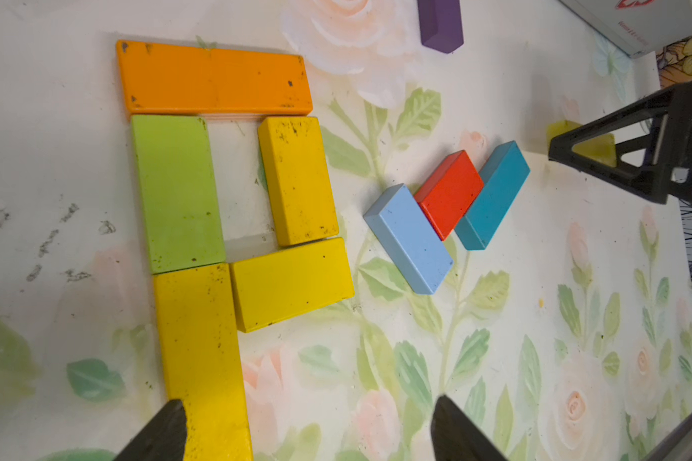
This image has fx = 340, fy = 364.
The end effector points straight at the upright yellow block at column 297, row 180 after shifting 0.8 cm left and 3.3 cm up.
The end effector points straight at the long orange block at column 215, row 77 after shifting 4.4 cm left and 7.6 cm up.
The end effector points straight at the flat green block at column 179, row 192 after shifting 5.5 cm left and 3.8 cm up.
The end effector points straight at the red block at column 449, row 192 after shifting 8.9 cm right and 0.8 cm up.
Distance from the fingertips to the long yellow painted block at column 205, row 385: 6.0 cm.
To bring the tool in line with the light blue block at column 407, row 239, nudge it right.
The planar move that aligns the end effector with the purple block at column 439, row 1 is 8.9 cm right and 11.5 cm up.
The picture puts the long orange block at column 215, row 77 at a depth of 15.2 cm.
